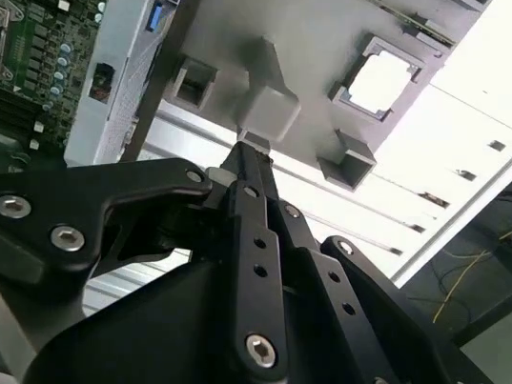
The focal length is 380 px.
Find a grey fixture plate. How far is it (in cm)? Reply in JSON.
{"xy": [319, 28], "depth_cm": 32.0}
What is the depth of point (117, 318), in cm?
6.5
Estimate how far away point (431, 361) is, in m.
0.085
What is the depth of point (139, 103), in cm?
33.6
